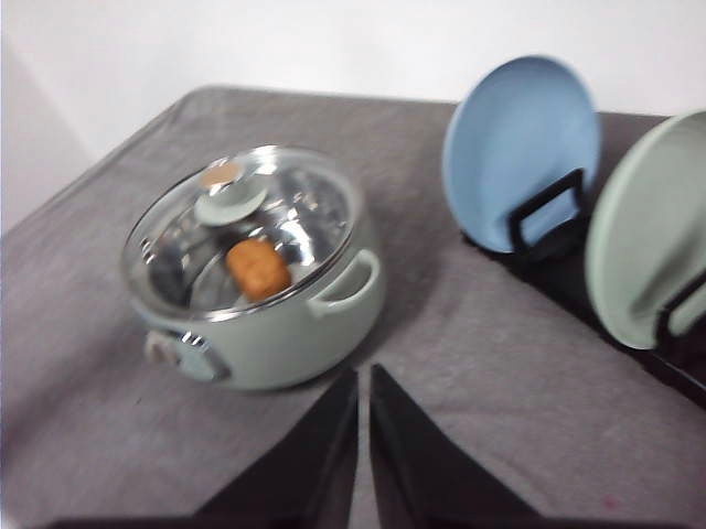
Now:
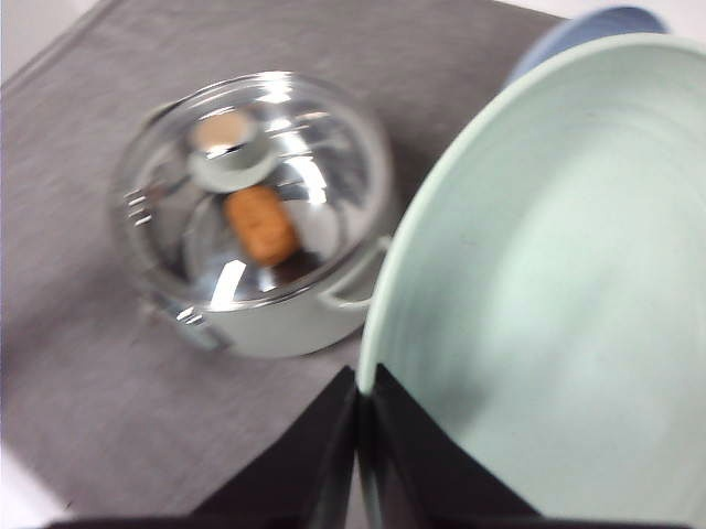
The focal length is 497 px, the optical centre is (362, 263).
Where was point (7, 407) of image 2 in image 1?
[11, 475]
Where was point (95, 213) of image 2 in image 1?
[109, 297]
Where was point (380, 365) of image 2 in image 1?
on the gripper
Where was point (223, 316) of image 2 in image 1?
[219, 329]
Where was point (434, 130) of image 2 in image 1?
[407, 195]
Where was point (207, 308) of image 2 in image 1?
[205, 321]
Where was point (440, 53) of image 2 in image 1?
[409, 142]
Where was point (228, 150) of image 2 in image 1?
[225, 185]
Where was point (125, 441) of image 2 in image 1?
[125, 493]
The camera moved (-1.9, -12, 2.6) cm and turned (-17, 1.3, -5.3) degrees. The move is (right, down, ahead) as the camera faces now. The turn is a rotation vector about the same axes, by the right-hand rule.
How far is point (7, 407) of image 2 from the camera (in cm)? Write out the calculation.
In image 1: (11, 475)
Lens distortion: small
Corrected for the turn = (11, 475) rotated by (17, -1.3, 5.3) degrees = (8, 287)
Parallax in y = 287 - 407 = -120 px
Pixels from centre = 287 - 263 = 24 px
Depth = (focal length * move down - pixels from centre * move ahead) / parallax = (497 * (-12) - 24 * 2.6) / (-120) = (-5964 - 62.4) / (-120) = -6026.4 / (-120) = 50.2 cm
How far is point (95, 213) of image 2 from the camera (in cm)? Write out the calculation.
In image 1: (109, 297)
Lens distortion: small
Corrected for the turn = (109, 297) rotated by (17, -1.3, 5.3) degrees = (91, 122)
Parallax in y = 122 - 213 = -91 px
Pixels from centre = 122 - 263 = -141 px
Depth = (focal length * move down - pixels from centre * move ahead) / parallax = (497 * (-12) - (-141) * 2.6) / (-91) = (-5964 - (-366.6)) / (-91) = -5597.4 / (-91) = 61.5 cm
